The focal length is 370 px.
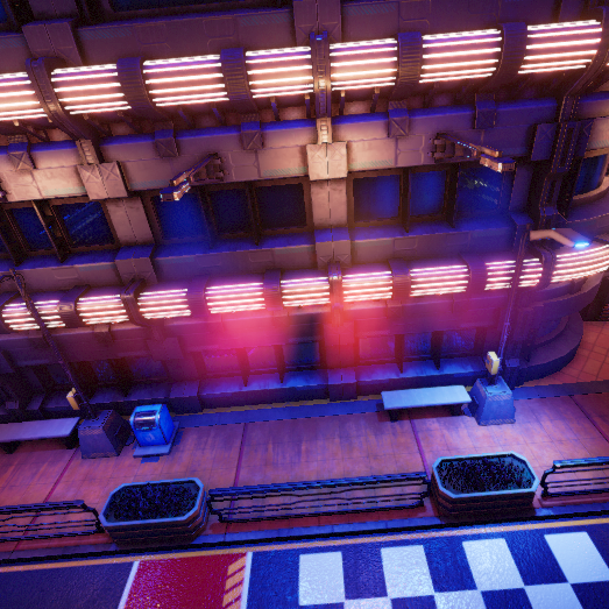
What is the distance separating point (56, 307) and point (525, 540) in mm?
12182

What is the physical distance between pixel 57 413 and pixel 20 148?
8.25 m

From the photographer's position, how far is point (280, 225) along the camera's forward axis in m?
9.85

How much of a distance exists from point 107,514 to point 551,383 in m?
12.9

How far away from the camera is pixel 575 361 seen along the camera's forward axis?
40.2 ft

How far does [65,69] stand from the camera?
698 cm

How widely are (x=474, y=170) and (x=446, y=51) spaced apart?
10.7ft

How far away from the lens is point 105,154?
8.32m

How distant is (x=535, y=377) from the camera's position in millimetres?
11699

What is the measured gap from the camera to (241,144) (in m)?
8.17

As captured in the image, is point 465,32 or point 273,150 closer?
point 465,32

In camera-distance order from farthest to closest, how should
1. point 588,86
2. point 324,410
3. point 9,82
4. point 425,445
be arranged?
point 324,410 > point 425,445 > point 588,86 > point 9,82

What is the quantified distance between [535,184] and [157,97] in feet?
28.0

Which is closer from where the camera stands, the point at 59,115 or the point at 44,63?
the point at 44,63

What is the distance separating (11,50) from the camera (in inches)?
291

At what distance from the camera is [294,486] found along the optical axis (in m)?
8.29

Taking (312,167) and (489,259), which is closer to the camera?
(312,167)

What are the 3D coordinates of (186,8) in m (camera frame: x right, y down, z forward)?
(-2.29, -5.81, 7.42)

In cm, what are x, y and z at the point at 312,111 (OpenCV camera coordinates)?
(20, -414, 796)

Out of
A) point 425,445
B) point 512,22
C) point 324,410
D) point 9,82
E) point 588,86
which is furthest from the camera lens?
point 324,410

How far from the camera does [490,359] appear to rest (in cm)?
984

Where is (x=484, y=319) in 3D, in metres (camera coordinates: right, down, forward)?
(5.23, 0.44, 10.49)

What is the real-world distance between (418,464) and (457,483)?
1412mm
